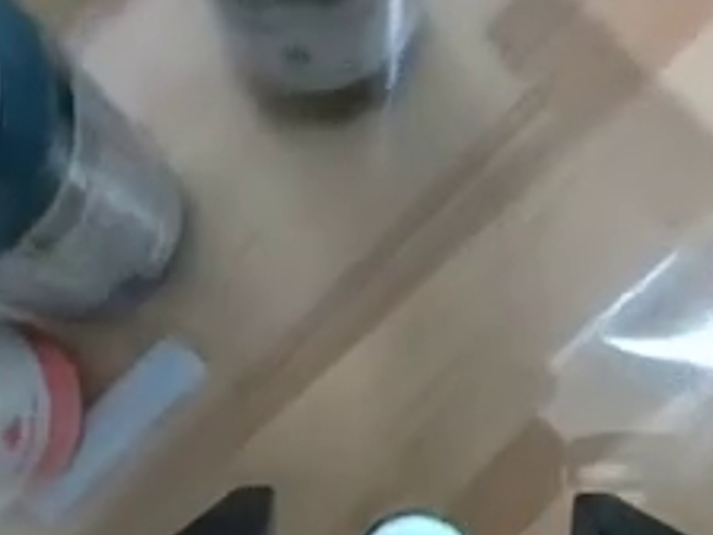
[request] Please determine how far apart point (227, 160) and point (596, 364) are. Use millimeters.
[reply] Around 75 millimeters.
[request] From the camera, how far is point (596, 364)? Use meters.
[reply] 0.181 meters, roughly.
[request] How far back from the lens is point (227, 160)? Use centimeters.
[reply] It's roughly 18.6 centimeters from the lens.
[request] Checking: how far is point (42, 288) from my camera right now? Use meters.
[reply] Around 0.135 meters.
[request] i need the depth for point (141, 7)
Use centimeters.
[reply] I'd estimate 19.0 centimeters.
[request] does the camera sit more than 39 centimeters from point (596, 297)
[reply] No.
